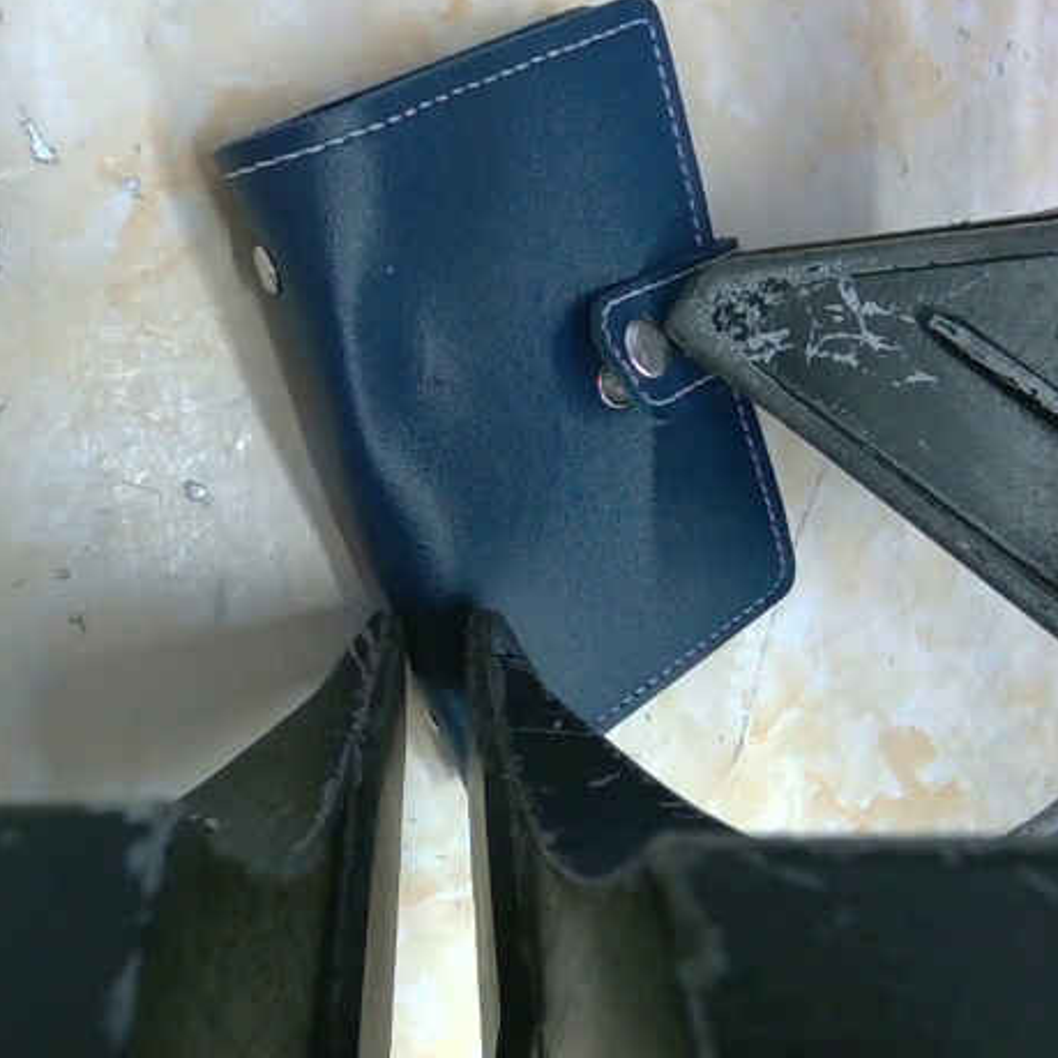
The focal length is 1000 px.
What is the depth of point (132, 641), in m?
0.130
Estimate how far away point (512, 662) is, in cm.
12.0
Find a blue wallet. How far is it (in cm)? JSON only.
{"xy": [475, 206], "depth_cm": 13.8}
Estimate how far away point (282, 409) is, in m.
0.140
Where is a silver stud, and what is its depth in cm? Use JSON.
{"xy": [644, 342], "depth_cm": 15.2}
